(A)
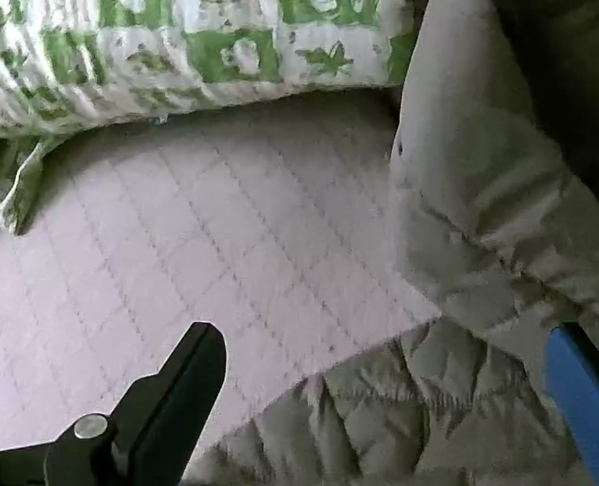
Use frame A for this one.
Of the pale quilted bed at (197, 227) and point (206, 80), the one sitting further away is the pale quilted bed at (197, 227).
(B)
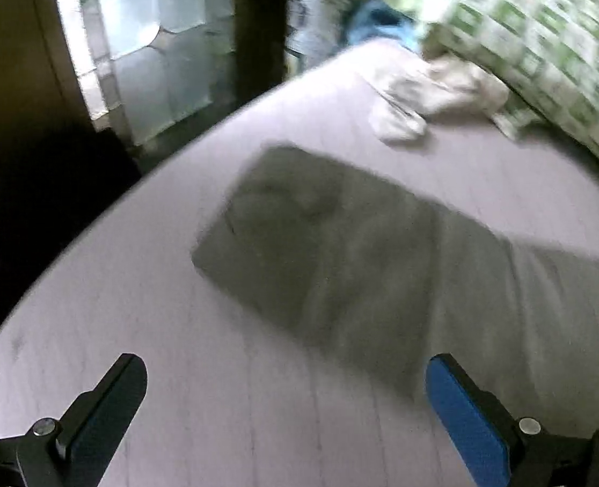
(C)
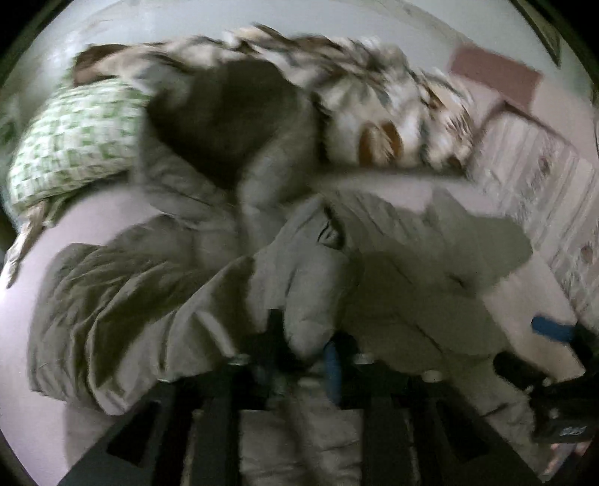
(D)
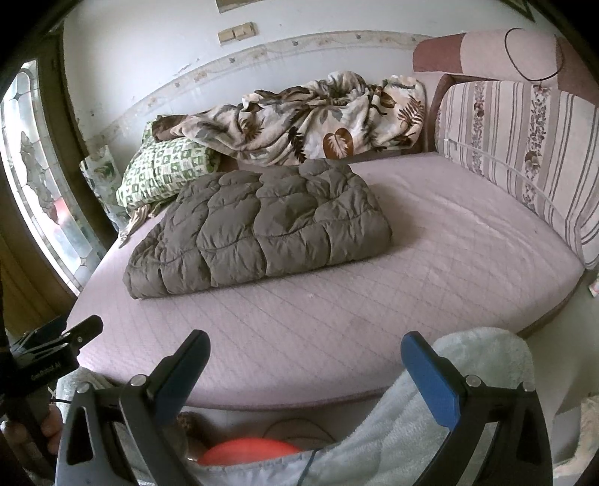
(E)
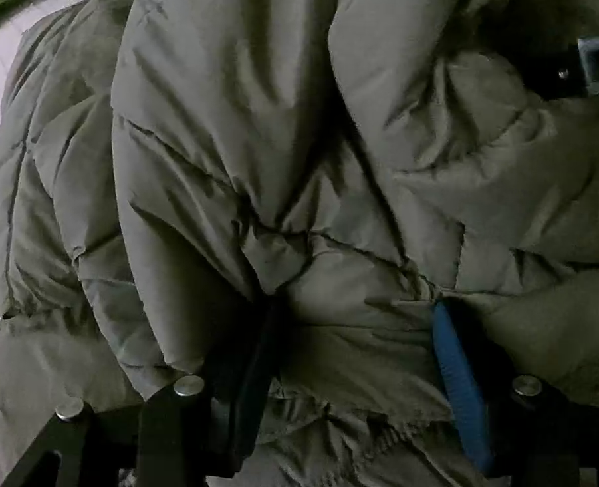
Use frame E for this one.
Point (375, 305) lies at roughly 0.10 m from the camera.
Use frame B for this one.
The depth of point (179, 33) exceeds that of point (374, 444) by 0.35 m.
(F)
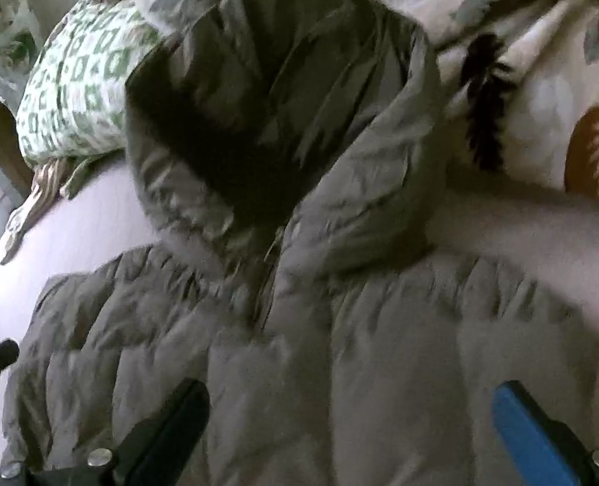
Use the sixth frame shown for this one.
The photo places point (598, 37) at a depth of 0.22 m.
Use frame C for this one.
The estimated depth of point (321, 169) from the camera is 0.48 m.
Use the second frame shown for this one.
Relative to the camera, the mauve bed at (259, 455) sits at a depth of 0.16 m.
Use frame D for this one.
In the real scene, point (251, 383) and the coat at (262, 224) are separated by 0.23 m, point to point.
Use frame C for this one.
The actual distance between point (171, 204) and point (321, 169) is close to 0.32 m.
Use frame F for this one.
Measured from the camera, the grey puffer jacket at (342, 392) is 0.17 m away.
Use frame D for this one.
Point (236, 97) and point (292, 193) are 0.83 m apart.
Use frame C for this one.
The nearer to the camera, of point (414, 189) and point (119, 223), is point (119, 223).
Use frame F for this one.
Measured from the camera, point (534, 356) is 0.15 m away.
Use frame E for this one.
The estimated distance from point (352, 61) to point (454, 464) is 0.11 m.
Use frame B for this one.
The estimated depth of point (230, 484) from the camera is 0.15 m.
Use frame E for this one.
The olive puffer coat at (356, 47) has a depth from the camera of 0.08 m.
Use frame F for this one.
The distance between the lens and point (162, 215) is 0.33 m.
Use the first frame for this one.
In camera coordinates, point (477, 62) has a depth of 0.14 m.
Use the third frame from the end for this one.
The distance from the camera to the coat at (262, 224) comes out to 0.35 m.
